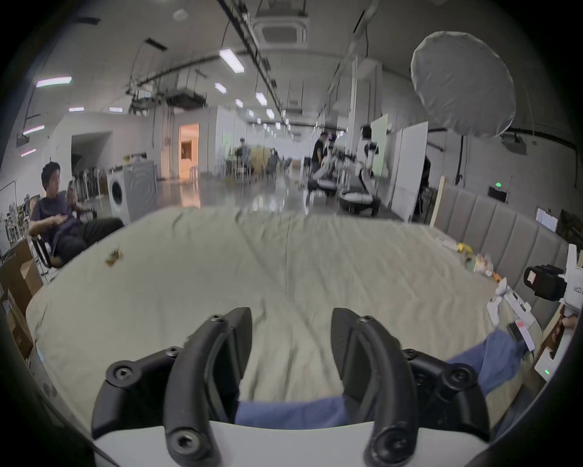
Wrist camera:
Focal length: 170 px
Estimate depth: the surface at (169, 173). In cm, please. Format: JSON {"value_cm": 565.6}
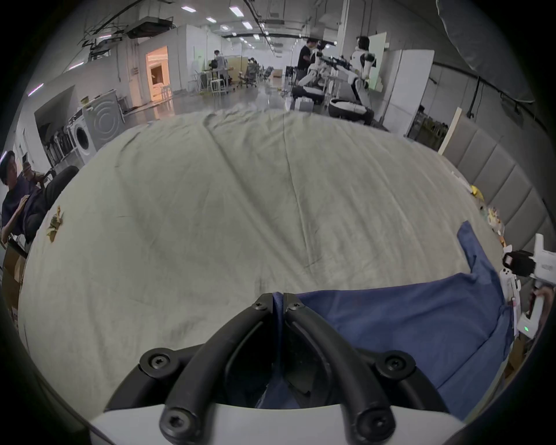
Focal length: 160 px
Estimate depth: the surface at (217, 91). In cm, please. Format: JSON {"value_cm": 348.3}
